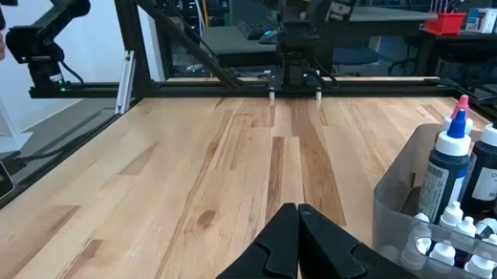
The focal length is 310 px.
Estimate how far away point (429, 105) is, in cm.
66.2
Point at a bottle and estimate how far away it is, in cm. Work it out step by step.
Location: (448, 158)
Edge pixels: (434, 217), (461, 110)
Apparent span = √((461 − 434)² + (217 − 110)²) = 110 px
True span ≈ 10.4 cm
Distance from the camera = focal length × true span ÷ apparent span = 310 × 10.4 ÷ 110 = 29.3 cm
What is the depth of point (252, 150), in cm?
49.1
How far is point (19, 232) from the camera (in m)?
0.329
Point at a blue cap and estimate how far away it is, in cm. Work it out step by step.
Location: (459, 122)
Edge pixels: (455, 138), (458, 112)
Apparent span = √((458 − 455)² + (138 − 112)²) = 26 px
True span ≈ 2.3 cm
Distance from the camera = focal length × true span ÷ apparent span = 310 × 2.3 ÷ 26 = 27.4 cm
